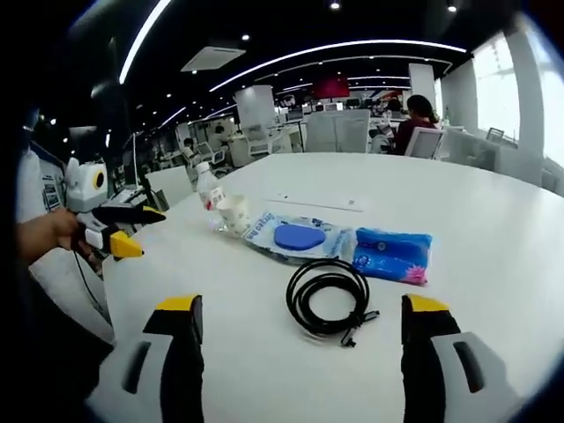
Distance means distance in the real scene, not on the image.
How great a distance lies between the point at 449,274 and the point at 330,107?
3385mm

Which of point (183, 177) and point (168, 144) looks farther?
point (168, 144)

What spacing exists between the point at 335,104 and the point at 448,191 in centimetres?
304.9

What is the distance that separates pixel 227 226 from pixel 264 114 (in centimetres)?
512.5

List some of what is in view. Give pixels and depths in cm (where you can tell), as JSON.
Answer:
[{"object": "cable", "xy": [328, 295]}, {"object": "thin white strip", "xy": [317, 202], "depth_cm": 52.5}]

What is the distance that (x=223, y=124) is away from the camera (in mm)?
4899

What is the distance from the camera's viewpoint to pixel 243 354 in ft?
0.62

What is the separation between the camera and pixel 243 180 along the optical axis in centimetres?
83.2

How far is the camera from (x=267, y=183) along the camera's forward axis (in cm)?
72.7

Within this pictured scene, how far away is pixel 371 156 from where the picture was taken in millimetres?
892

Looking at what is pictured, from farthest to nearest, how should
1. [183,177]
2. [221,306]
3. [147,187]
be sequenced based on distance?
[183,177] → [147,187] → [221,306]

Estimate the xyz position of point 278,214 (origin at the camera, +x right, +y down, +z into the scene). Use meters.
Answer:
(-0.055, -0.004, 0.496)

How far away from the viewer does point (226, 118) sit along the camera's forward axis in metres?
4.96

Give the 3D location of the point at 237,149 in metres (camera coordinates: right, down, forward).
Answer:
(-1.417, -1.544, 3.965)

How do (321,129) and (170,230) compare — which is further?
(321,129)

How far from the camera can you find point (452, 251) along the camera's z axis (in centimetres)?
27.1

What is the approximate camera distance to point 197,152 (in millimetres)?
3575

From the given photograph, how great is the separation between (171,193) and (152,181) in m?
0.35
